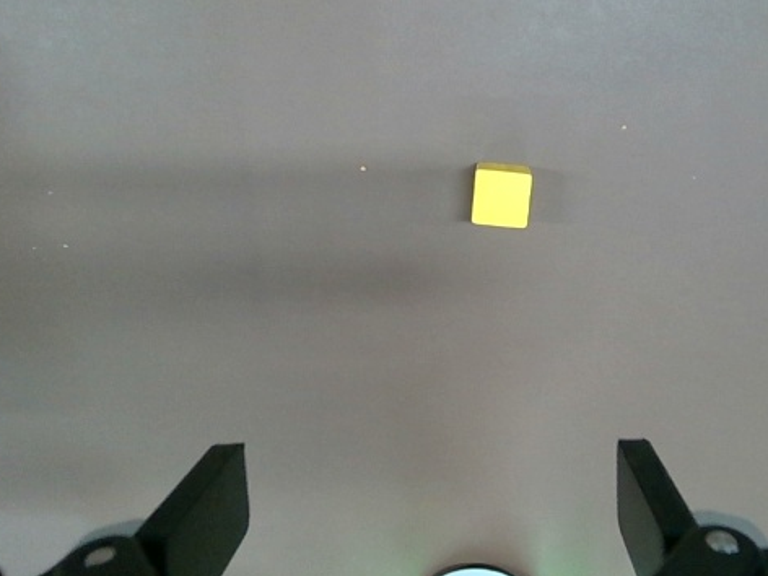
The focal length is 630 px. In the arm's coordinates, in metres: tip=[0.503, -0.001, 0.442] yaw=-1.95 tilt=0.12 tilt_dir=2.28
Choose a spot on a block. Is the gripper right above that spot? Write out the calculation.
Block: pixel (500, 184)
Spot straight below the gripper: (483, 190)
Gap right in the picture ~ 0.015 m
Gap up in the picture ~ 0.005 m
Picture right, in the arm's axes = (cos(yaw), sin(yaw)) = (cos(-1.95), sin(-1.95)) = (-0.370, -0.929)
Picture up, in the arm's axes = (-sin(yaw), cos(yaw)) = (0.929, -0.370)
Move = gap right * picture right + gap up * picture up = 0.015 * (-0.370, -0.929) + 0.005 * (0.929, -0.370) = (-0.001, -0.016) m
Goal = tip + move = (0.503, -0.001) + (-0.001, -0.016) = (0.502, -0.017) m
Length of the move = sqrt((-0.001)**2 + (-0.016)**2) = 0.016 m
Lined up (within 0.02 m)? 0.016 < 0.02, so yes
